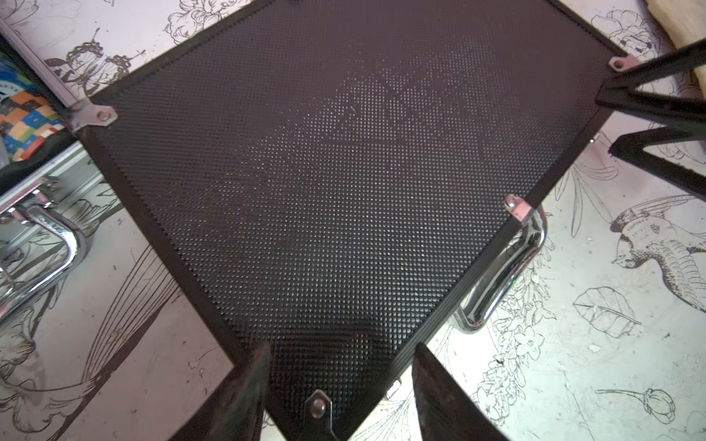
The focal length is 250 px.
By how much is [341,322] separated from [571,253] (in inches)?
7.95

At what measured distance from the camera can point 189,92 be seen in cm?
13.6

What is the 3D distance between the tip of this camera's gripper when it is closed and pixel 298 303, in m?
0.03

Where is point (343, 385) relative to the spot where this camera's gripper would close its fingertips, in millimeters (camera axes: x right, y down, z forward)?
(1, 14, 4)

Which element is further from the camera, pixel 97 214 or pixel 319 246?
pixel 97 214

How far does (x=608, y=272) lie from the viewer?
19.2 cm

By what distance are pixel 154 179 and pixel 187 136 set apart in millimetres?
26

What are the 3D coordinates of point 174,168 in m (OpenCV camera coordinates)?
(-0.083, -0.022, 0.123)

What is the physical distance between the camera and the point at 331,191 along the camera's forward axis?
126 millimetres

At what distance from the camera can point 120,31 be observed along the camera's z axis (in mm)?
217

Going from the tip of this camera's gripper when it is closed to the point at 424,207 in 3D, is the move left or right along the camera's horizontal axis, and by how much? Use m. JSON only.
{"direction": "right", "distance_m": 0.042}

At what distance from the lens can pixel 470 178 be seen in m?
0.13

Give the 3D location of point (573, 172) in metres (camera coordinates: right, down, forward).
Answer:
(0.201, -0.035, 0.214)

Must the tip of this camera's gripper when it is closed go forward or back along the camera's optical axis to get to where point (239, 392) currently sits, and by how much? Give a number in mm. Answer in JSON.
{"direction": "back", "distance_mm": 31}

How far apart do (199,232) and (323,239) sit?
0.06m

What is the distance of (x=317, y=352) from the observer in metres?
0.10

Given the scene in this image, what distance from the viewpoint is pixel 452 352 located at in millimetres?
168

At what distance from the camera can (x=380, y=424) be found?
0.503 feet

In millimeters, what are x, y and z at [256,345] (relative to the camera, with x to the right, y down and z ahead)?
(-34, 49, 100)

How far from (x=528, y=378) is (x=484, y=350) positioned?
3.4 cm

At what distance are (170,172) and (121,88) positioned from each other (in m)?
0.06

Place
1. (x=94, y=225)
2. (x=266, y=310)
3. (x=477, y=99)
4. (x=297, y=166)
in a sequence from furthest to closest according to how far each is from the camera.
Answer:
(x=94, y=225), (x=477, y=99), (x=297, y=166), (x=266, y=310)

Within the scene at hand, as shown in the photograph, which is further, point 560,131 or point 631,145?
point 631,145

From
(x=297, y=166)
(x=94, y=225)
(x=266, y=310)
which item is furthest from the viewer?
(x=94, y=225)

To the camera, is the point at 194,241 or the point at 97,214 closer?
the point at 194,241

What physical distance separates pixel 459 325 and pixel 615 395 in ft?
0.38

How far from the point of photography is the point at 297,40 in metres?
0.15
